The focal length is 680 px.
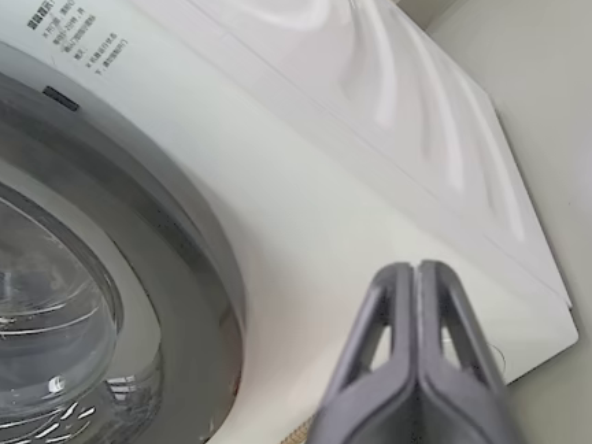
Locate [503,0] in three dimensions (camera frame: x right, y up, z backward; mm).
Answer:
(341, 369, -1093)

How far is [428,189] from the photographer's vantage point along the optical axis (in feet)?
1.769

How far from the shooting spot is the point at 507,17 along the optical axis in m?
1.053

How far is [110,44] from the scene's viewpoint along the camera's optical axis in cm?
40.9

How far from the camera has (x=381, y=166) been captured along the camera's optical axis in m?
0.505

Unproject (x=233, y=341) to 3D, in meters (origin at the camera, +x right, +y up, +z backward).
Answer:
(-0.048, -0.091, -0.525)

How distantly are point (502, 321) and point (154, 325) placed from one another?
0.935 feet

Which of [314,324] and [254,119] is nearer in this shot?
[254,119]

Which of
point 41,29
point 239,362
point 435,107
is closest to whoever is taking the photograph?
point 41,29

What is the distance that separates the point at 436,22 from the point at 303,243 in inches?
34.98

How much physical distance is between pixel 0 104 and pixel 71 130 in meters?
0.037

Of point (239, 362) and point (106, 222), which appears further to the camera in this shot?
point (239, 362)

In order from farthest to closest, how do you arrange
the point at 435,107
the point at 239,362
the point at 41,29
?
the point at 435,107 > the point at 239,362 > the point at 41,29

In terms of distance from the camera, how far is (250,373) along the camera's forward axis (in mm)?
603

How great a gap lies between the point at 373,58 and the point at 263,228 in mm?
249

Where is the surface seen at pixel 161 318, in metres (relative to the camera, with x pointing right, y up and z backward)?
(-0.098, -0.071, -0.513)

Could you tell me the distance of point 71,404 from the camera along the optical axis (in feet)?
2.093

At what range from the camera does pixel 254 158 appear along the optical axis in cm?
45.9

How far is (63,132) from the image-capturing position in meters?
0.399

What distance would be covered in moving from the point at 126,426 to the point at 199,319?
17.3cm

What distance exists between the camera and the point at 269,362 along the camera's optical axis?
1.957 ft

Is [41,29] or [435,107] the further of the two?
[435,107]

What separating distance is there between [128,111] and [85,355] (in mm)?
274
